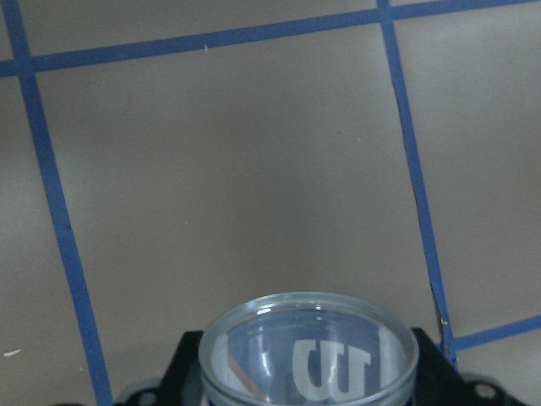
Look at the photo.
Between point x=377, y=104 and point x=325, y=363, the one closer to the camera is point x=325, y=363.
From the lens, point x=478, y=260 is about thirty centimetres away.
From the viewpoint of this photo, point x=120, y=251 is twenty-five centimetres away.
Checking point x=181, y=50 against point x=492, y=364, the one with less depth is point x=181, y=50.
